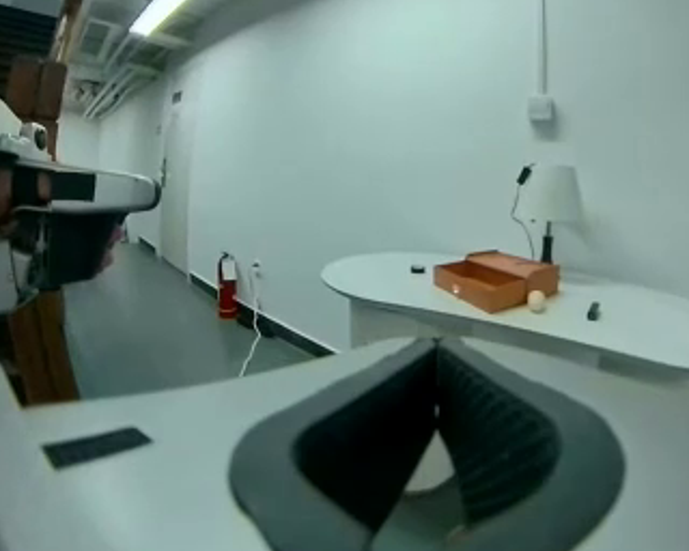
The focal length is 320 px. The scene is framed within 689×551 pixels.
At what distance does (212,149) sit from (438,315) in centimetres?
258.6

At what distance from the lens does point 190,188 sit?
3061 mm

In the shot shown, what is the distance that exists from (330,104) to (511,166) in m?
1.057

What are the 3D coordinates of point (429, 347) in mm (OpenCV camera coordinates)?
(28, 26, 114)

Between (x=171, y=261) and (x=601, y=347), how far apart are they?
13.170 ft

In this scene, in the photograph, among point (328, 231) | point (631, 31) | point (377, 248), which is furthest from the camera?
point (328, 231)

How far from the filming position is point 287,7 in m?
1.780

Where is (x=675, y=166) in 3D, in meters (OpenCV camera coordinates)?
(1.011, -0.273, 0.635)

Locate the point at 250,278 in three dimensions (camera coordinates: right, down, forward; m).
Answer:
(-0.666, 0.035, 2.446)

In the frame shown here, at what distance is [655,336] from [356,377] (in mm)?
722

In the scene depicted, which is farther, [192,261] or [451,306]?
[192,261]

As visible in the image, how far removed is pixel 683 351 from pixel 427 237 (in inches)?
40.64

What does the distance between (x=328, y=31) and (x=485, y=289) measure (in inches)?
66.70

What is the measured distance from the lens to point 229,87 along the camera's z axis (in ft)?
7.816

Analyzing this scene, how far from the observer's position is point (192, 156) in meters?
2.973

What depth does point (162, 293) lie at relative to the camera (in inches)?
118.26

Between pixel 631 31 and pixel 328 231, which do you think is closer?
pixel 631 31

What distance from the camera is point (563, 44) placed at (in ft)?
2.507

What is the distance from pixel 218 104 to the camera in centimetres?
253.2

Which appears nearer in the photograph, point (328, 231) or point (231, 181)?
point (328, 231)

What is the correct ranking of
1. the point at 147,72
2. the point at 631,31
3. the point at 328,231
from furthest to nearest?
the point at 147,72 > the point at 328,231 > the point at 631,31

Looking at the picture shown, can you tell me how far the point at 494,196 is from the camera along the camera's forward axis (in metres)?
1.104

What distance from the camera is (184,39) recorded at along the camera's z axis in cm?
291.9
